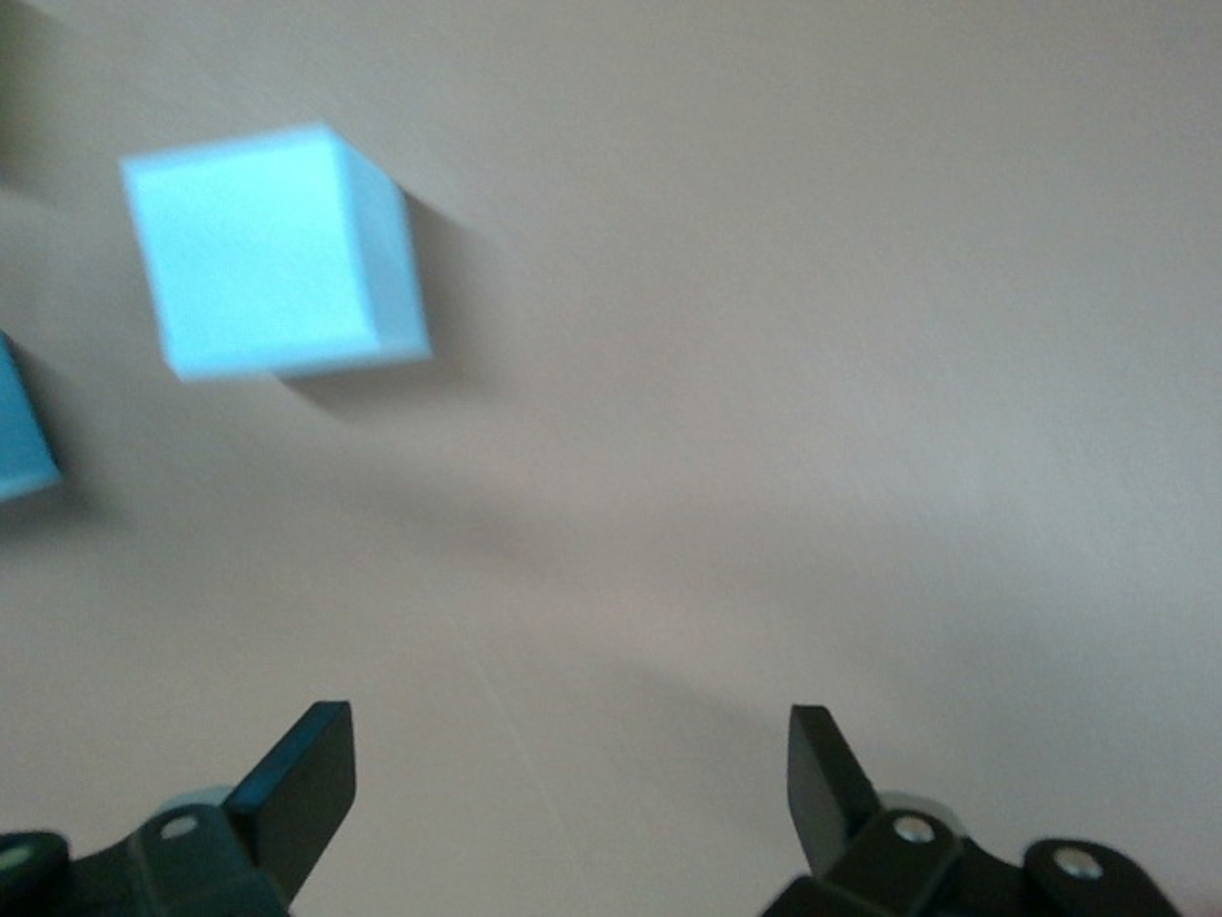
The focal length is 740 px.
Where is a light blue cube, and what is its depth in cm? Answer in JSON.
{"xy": [268, 249], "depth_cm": 20.6}
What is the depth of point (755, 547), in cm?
27.5
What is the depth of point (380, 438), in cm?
27.2
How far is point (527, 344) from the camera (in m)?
0.27
